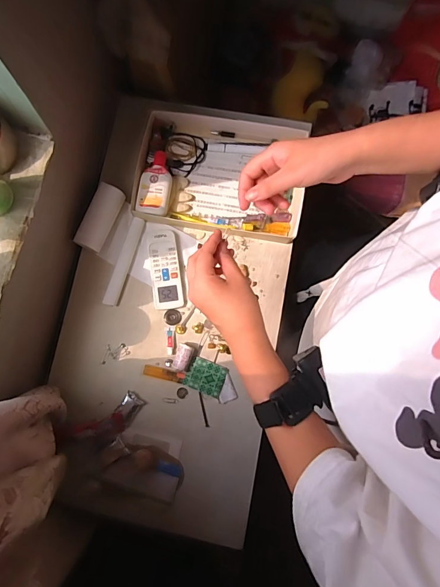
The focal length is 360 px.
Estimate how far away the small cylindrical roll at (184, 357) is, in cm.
64.8
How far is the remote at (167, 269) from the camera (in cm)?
68.3
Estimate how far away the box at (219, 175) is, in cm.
69.7
